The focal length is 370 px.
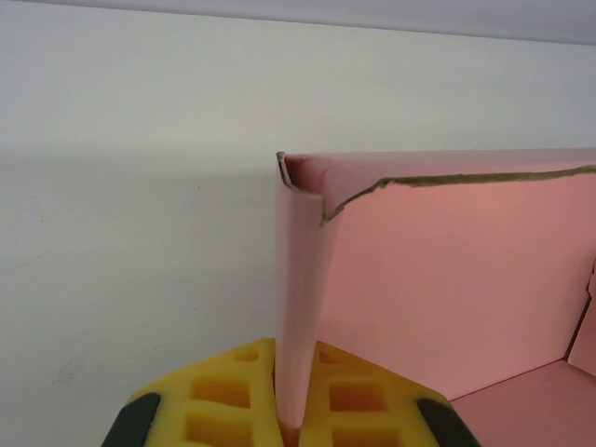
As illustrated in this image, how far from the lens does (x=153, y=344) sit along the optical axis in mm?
213

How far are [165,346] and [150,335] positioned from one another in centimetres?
1.2

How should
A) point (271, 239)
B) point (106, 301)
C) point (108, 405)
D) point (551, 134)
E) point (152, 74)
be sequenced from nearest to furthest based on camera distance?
point (108, 405), point (106, 301), point (271, 239), point (152, 74), point (551, 134)

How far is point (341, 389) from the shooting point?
7.1cm

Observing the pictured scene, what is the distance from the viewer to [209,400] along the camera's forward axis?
6.5cm

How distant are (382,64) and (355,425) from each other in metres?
0.433

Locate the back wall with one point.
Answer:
(466, 270)

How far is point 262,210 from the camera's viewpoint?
0.279 metres

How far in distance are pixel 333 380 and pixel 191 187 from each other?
23.5 centimetres

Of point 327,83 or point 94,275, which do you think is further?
point 327,83

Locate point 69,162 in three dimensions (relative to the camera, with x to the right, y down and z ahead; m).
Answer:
(-0.172, -0.047, 0.276)

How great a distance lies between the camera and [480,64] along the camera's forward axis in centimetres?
45.9

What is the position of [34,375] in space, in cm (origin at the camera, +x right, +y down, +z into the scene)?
(-14.0, 8.2, 19.5)

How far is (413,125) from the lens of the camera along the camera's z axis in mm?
368

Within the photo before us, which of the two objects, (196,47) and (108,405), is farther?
(196,47)

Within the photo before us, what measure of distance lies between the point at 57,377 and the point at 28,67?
0.932ft

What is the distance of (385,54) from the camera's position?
17.15 inches

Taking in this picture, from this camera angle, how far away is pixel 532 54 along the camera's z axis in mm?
496
